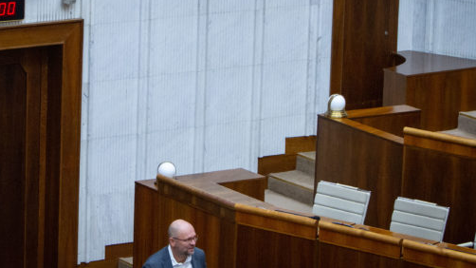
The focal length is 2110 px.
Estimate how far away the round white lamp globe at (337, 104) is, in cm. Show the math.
Edge pixels: (336, 93), (336, 118)
Real size ~ 17.5 cm
Apparent size = 118 - 93 = 25 px
Distance from the camera = focal length * real size / apparent size = 2110 * 17.5 / 25 = 1477.0 cm
